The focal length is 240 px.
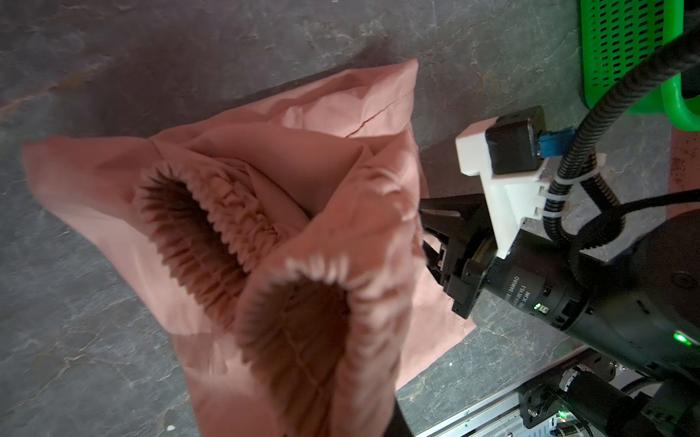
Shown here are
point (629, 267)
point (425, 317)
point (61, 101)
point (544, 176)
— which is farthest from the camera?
point (425, 317)

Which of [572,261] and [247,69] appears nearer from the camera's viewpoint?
[572,261]

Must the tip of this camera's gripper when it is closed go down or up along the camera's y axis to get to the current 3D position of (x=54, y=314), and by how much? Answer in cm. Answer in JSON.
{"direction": "down", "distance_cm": 2.7}

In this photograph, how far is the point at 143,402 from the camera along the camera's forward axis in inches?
9.32

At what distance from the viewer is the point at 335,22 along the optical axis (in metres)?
0.236

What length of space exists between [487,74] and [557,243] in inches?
8.17

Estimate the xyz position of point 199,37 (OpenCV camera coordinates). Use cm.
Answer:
(-12.5, -14.2, 20.8)

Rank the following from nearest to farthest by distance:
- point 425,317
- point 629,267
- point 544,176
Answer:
point 629,267 → point 544,176 → point 425,317

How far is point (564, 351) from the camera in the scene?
15.76 inches

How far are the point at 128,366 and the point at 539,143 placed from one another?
366 millimetres

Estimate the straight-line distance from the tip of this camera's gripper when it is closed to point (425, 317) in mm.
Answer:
228

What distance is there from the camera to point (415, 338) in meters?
0.292

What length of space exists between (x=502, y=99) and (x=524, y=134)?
20.4 cm

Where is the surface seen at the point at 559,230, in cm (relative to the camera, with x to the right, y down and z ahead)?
(14.2, 0.9, 16.5)

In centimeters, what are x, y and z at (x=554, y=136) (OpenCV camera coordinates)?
(11.4, -4.1, 13.6)

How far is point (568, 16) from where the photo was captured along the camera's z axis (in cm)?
30.7

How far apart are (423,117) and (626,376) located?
57.6 centimetres

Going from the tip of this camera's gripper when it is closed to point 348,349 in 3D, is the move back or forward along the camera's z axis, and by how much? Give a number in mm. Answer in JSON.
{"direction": "back", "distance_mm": 27}

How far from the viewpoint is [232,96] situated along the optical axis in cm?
22.1

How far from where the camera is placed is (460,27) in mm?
271

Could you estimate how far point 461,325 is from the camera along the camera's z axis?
1.053 feet

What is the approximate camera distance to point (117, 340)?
0.733 feet

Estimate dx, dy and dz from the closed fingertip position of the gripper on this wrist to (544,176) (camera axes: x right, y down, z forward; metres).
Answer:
(0.121, -0.074, 0.055)

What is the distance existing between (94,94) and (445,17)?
33.2 centimetres

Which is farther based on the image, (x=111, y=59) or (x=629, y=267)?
(x=111, y=59)

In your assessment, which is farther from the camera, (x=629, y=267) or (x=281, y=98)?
(x=281, y=98)

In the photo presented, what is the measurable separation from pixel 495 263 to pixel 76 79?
352mm
